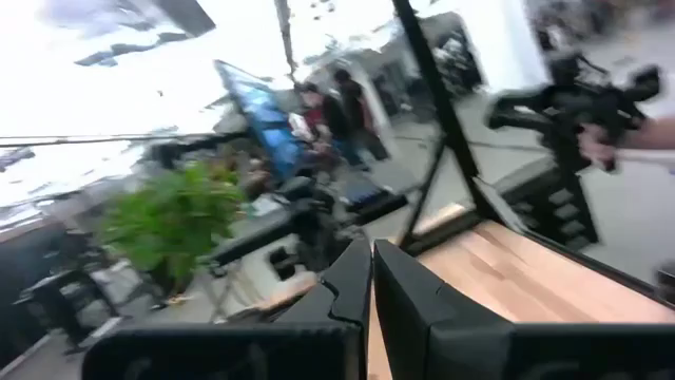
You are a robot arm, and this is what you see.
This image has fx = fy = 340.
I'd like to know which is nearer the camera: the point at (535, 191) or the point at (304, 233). the point at (304, 233)
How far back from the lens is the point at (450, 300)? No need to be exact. ~66 mm
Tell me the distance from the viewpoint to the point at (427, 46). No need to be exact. ~688 mm
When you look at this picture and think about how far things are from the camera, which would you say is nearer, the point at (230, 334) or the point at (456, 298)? the point at (230, 334)
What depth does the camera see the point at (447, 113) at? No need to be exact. ~730 mm
